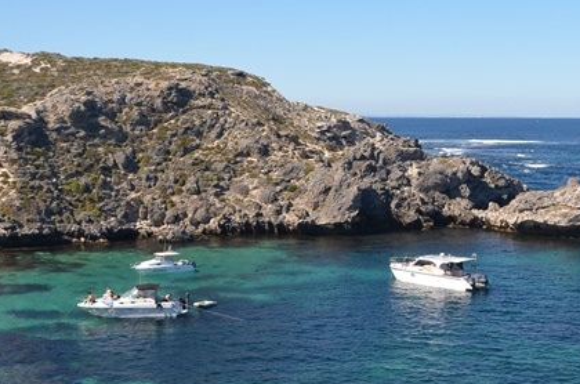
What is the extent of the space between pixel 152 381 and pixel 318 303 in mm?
19035

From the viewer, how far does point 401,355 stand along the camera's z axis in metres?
49.9

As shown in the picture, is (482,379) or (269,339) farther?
(269,339)

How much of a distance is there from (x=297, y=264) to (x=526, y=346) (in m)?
31.3

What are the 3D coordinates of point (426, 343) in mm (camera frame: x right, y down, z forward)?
(9233, 10191, 52339)

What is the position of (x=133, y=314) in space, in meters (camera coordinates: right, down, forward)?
(-11.35, 9.04, 60.66)

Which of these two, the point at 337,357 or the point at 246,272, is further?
the point at 246,272

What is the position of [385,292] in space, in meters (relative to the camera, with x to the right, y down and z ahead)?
(8.34, 8.59, 66.89)

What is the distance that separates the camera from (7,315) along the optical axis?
61632mm

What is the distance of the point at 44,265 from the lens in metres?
79.1

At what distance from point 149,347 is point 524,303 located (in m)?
28.9

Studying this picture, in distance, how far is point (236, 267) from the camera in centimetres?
7786

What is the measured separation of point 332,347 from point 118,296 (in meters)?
22.4

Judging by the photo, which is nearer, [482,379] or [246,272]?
[482,379]

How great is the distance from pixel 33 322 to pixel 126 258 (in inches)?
860

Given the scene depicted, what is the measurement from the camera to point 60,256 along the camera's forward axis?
274 ft

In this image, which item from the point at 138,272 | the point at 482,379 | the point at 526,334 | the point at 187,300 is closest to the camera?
the point at 482,379

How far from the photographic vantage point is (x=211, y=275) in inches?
2946

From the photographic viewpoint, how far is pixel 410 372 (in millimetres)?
46660

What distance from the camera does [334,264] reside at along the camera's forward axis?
77628mm

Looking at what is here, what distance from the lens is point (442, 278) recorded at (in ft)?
219

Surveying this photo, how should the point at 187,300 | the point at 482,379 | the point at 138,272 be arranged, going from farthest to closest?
the point at 138,272 → the point at 187,300 → the point at 482,379

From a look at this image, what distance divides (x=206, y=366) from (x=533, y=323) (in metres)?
23.5
